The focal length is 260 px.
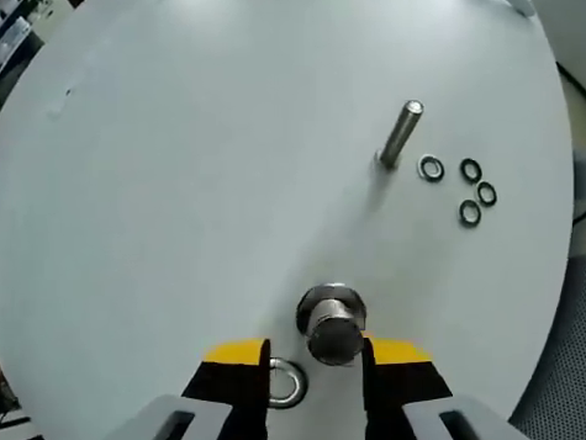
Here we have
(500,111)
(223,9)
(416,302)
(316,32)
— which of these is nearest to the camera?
(416,302)

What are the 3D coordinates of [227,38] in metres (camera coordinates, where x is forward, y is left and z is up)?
(0.210, 0.069, 0.180)

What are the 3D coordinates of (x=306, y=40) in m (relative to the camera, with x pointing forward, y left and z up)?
(0.198, -0.009, 0.165)

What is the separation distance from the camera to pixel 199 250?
165 millimetres

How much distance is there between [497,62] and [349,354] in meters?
0.312

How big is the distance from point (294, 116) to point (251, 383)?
0.548ft

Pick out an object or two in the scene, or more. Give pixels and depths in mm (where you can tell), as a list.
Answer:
- white table [172, 170]: 181 mm
- threaded stud [332, 322]

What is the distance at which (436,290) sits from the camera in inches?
5.63

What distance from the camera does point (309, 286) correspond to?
15.3 centimetres

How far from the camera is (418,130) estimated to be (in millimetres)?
167

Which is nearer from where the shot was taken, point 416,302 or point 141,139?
point 416,302

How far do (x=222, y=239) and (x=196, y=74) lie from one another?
6.17 inches

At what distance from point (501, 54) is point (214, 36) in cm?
32.0

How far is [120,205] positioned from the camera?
0.181m

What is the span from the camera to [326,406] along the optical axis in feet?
0.442

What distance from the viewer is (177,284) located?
162mm

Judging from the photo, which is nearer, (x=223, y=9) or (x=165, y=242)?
(x=165, y=242)

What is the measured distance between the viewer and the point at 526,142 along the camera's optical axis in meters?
0.156
